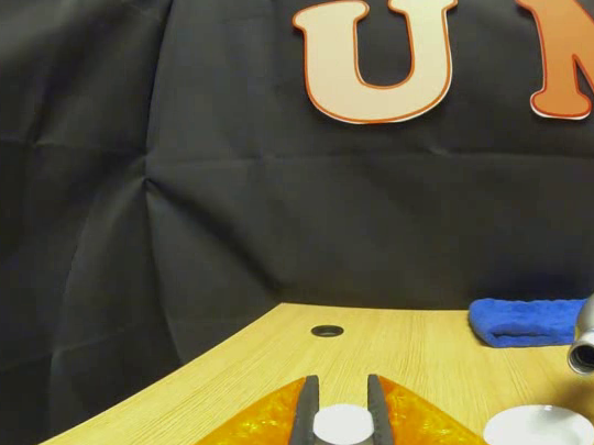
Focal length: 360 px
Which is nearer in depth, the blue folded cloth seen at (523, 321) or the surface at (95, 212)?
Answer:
blue folded cloth seen at (523, 321)
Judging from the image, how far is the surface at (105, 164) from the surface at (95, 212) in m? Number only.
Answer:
0.105
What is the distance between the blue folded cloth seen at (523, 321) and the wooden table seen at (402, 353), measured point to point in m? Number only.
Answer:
0.201
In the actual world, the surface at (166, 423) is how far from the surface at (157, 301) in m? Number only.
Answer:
0.464
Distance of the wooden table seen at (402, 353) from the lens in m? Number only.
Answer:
0.461
